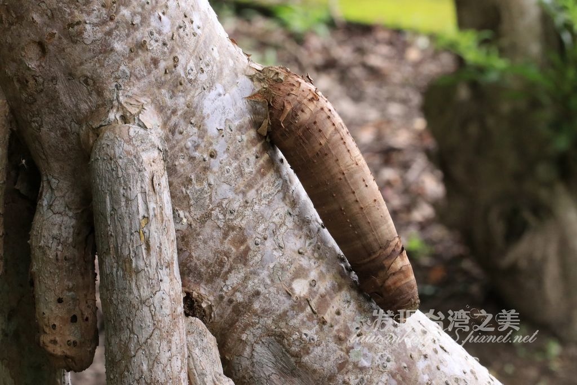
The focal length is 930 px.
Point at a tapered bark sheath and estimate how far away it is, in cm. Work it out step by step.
Location: (337, 185)
Endpoints: (270, 67), (408, 308)
Size in the image = √((408 − 270)² + (308 − 67)²) = 278 px
True size ≈ 22.0 cm
Depth = focal length × true size ÷ size in the image = 930 × 22.0 ÷ 278 = 73.6 cm
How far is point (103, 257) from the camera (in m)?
0.691
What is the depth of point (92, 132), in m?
0.696
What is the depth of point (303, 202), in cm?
76.7
